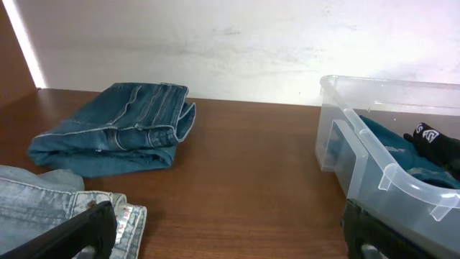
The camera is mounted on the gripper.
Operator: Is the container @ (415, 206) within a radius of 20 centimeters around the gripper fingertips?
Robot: Yep.
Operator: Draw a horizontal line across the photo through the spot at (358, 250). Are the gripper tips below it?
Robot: Nope.
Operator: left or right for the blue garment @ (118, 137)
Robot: Left.
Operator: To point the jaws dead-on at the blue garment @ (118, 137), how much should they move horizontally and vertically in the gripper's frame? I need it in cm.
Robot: Left 16.7 centimeters, down 9.1 centimeters.
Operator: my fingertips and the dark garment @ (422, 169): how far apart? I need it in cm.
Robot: 31.7 centimeters.
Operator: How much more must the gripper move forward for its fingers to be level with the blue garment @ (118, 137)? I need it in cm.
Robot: 23.5 centimeters.
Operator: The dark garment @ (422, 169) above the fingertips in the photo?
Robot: Yep.
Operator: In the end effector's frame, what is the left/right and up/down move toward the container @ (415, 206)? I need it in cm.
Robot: Right 14.2 centimeters, down 5.8 centimeters.
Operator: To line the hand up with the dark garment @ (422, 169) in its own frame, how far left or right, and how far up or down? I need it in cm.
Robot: Right 24.5 centimeters, down 10.3 centimeters.
